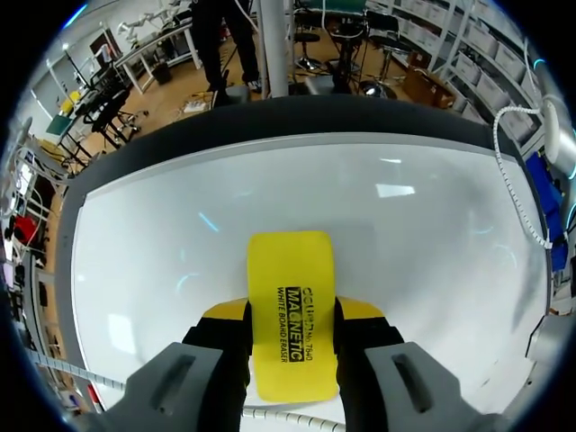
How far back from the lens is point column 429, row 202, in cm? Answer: 14.1 cm
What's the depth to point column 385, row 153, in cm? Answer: 15.9 cm
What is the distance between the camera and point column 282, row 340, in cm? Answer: 8.6 cm
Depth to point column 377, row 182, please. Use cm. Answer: 14.8 cm
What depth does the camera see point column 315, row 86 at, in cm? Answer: 85.6 cm
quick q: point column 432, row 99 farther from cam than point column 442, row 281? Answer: yes
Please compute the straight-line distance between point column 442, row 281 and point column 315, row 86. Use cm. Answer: 108.1 cm
